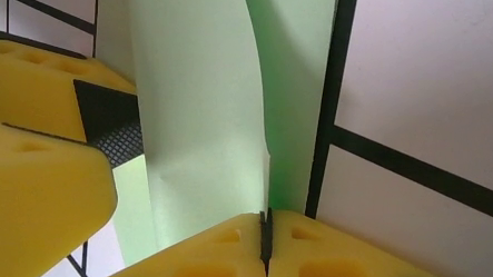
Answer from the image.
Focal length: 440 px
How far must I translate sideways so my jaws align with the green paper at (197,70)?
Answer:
Close to 1.7 cm to the left.
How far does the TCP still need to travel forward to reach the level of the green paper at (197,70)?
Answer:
About 2.8 cm.
